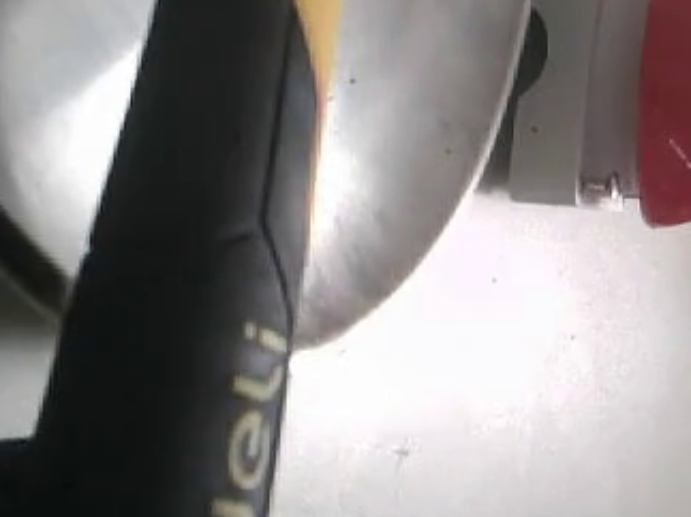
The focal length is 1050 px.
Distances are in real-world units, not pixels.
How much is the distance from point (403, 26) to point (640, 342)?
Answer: About 35.4 cm.
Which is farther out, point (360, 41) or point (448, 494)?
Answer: Point (448, 494).
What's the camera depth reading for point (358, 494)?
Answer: About 25.1 cm.
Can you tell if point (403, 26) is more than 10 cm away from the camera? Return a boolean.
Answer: True
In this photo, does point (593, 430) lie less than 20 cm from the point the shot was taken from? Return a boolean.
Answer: False
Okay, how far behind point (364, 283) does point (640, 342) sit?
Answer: About 33.1 cm.
